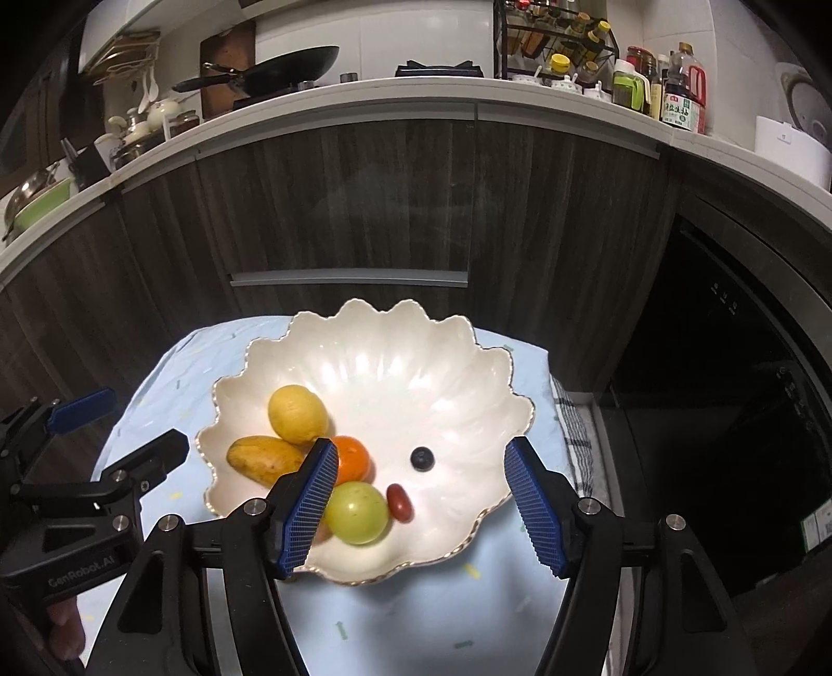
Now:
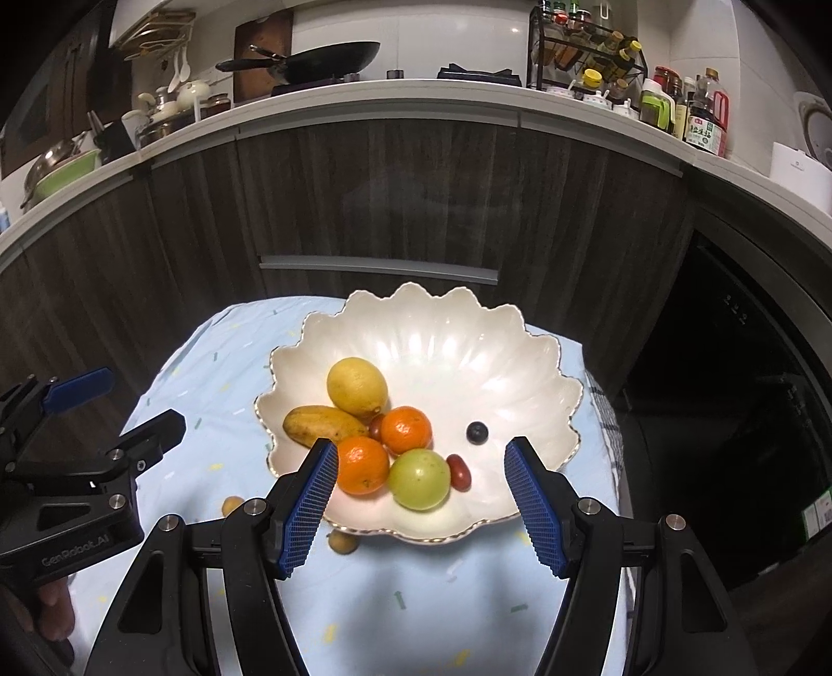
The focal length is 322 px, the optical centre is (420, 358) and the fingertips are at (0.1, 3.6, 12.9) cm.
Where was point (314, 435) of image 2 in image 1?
[252, 468]
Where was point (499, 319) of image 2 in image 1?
[449, 332]
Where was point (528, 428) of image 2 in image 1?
[473, 454]
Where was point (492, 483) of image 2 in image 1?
[435, 513]
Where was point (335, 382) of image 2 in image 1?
[273, 412]
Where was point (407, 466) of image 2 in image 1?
[339, 501]
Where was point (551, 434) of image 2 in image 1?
[498, 462]
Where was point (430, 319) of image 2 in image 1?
[377, 336]
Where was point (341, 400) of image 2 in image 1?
[280, 430]
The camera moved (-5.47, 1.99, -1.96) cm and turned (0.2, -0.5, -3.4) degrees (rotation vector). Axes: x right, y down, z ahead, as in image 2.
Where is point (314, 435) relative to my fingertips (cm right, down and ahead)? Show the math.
Match in image 1: (252, 468)
Lens distortion: too large to triangulate
Depth: about 24.8 cm
Right of the camera: about -8.7 cm
Down from the camera: about 6.3 cm
From the fingertips = (right, down, depth) - fingertips = (-8.7, 6.3, 24.8) - (0.1, 3.6, 12.9) = (-8.8, 2.7, 11.9) cm
Would closing now pinch that exact spot? no
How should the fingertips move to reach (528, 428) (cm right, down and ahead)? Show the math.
Match in image 1: (473, 454)
Lens distortion: too large to triangulate
Depth: about 28.3 cm
Right of the camera: about 10.0 cm
Down from the camera: about 6.5 cm
From the fingertips = (right, down, depth) - fingertips = (10.0, 6.5, 28.3) - (0.1, 3.6, 12.9) = (9.9, 2.9, 15.4) cm
Would closing now pinch that exact spot? no
